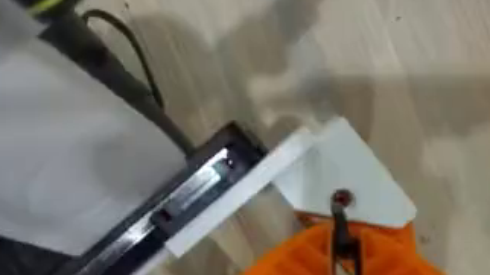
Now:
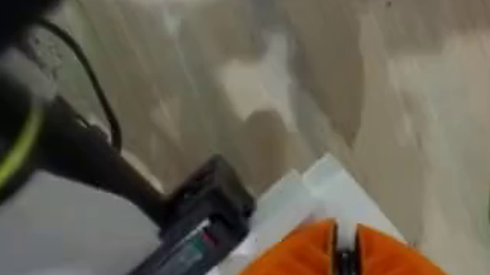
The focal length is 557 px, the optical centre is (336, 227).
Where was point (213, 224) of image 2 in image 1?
[229, 151]
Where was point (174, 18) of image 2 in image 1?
[213, 37]
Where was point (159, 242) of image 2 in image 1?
[184, 163]
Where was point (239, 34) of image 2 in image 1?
[268, 47]
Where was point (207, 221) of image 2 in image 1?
[225, 149]
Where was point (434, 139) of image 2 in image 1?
[442, 138]
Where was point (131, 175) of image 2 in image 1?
[166, 118]
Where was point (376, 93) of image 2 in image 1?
[388, 96]
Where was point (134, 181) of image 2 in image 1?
[168, 123]
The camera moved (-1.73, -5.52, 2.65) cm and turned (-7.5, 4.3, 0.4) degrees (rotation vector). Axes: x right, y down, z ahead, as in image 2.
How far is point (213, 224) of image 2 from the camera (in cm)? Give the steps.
Match in image 1: (229, 151)
Lens distortion: small
Without the rotation = (229, 151) rotated by (7.5, -4.3, -0.4) degrees = (180, 74)
Shift in y = 74 - 224 = -150 px
Pixels from centre = 74 - 227 = -153 px
Depth = (focal length × move down - pixels from centre × move ahead) / shift = (557 × (-5.52) - (-153) × 2.65) / (-150) = (-3074.64 - (-405.45)) / (-150) = -2669.19 / (-150) = 17.8 cm
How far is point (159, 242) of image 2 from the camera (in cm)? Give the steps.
Match in image 1: (184, 163)
Lens distortion: small
Without the rotation = (184, 163) rotated by (7.5, -4.3, -0.4) degrees = (133, 86)
Shift in y = 86 - 242 = -156 px
Pixels from centre = 86 - 227 = -141 px
Depth = (focal length × move down - pixels from centre × move ahead) / shift = (557 × (-5.52) - (-141) × 2.65) / (-156) = (-3074.64 - (-373.65)) / (-156) = -2700.99 / (-156) = 17.3 cm
